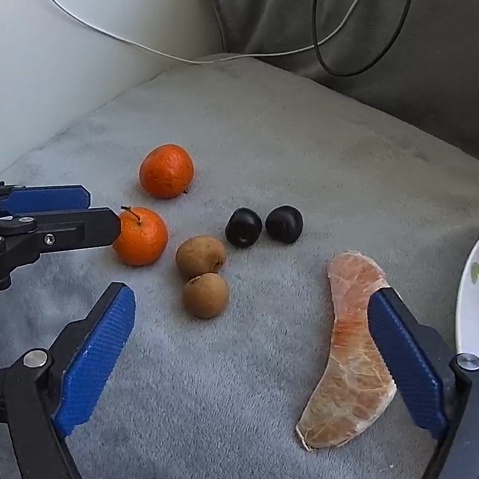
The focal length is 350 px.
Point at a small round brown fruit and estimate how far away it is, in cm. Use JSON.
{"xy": [204, 295], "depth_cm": 17.5}
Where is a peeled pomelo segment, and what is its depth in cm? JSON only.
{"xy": [356, 388], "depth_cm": 13.1}
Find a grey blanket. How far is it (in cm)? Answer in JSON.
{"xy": [188, 454], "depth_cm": 12.8}
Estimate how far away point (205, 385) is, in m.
0.154
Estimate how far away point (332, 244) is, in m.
0.209
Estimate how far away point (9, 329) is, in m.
0.175
